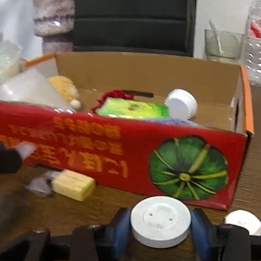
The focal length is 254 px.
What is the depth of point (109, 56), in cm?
38.9
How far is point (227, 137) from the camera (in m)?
0.16
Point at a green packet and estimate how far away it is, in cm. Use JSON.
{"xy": [132, 109], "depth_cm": 23.4}
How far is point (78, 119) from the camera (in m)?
0.18
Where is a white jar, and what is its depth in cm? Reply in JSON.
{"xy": [182, 103], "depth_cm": 30.8}
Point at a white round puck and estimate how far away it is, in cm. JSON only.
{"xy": [160, 226], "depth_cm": 13.3}
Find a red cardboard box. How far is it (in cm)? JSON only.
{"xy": [105, 150], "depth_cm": 19.3}
